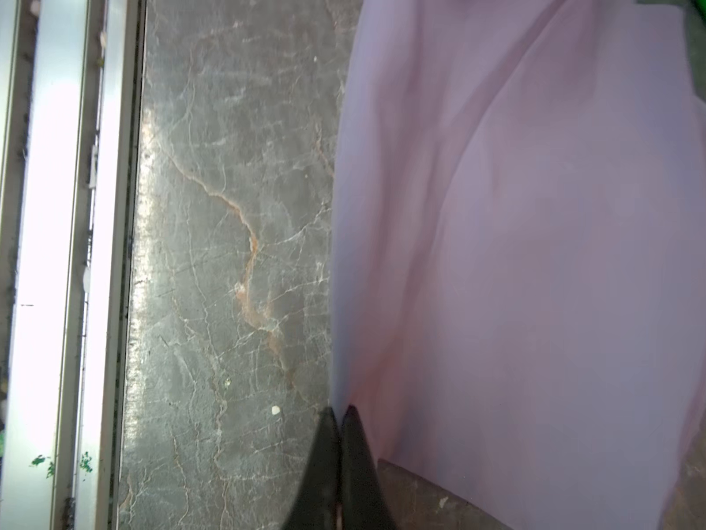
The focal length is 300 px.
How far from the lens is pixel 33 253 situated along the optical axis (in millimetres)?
138

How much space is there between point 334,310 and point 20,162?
18.1 centimetres

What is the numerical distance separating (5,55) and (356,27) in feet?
0.65

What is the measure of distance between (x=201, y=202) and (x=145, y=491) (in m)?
0.14

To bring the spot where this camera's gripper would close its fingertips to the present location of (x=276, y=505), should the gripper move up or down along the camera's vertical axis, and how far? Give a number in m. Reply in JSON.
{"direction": "down", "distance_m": 0.078}

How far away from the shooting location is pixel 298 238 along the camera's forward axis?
179mm

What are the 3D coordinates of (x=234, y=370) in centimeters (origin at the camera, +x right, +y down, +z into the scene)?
(-6.7, 5.5, 16.3)

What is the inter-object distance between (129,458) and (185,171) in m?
0.14

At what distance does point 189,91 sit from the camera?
0.16 meters

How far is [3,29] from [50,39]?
1.9 centimetres

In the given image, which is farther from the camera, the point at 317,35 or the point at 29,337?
the point at 317,35

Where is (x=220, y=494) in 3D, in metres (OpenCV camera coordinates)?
(-0.072, 0.115, 0.158)

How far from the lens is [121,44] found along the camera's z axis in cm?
15.9

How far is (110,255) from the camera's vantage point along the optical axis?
0.15m

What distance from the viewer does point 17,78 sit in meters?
0.14

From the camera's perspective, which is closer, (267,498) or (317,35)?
(267,498)

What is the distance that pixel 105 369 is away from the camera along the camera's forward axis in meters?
0.14

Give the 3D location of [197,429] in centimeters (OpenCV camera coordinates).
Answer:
(-8.4, 8.2, 15.6)

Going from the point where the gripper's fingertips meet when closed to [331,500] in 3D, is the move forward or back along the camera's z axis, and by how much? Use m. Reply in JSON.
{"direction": "back", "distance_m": 0.031}

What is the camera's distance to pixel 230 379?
0.16 meters

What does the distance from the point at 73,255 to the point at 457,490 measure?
0.26m

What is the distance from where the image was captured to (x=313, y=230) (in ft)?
0.60

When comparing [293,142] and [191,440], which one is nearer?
[191,440]

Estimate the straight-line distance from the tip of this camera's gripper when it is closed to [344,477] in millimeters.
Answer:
28

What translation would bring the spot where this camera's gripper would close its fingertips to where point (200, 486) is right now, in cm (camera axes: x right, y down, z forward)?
(-7.6, 6.1, 5.9)
